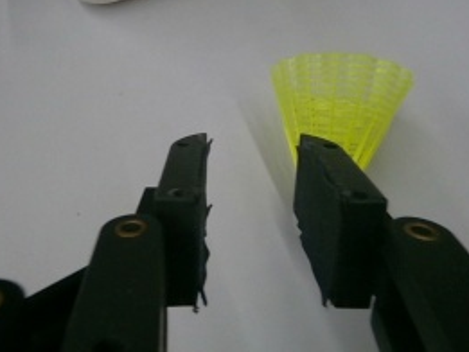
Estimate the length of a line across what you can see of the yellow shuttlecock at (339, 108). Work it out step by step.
Real size ≈ 4.8 cm
Endpoints: (279, 100), (393, 115)
Size in the image = √((393 - 279)² + (115 - 100)²) = 115 px
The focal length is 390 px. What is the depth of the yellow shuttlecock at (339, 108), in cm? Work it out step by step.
Distance = focal length × real size / size in the image = 390 × 4.8 / 115 = 16.3 cm
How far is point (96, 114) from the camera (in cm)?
22.7
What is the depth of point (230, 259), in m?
0.184
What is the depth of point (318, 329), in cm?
16.8
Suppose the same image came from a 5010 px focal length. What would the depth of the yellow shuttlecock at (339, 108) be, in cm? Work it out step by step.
Distance = focal length × real size / size in the image = 5010 × 4.8 / 115 = 209.1 cm
